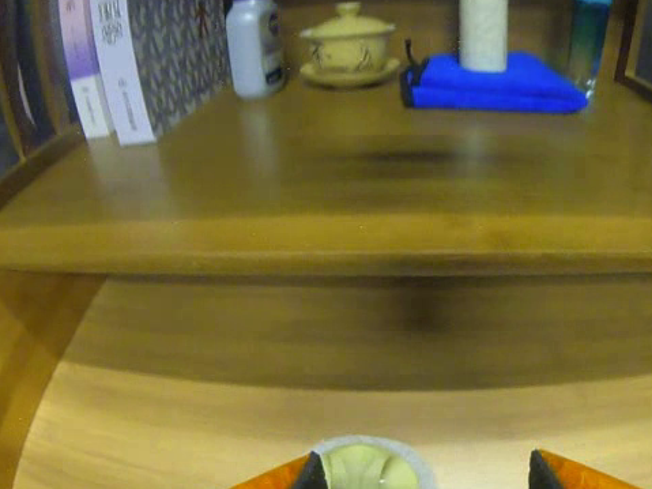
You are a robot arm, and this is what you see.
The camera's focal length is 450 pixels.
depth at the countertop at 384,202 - 20.3 cm
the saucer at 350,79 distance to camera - 34.5 cm
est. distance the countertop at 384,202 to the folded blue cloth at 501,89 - 17.7 cm
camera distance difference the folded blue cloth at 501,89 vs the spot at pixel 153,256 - 10.3 cm
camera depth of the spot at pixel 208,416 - 24.6 cm
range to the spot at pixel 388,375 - 25.4 cm
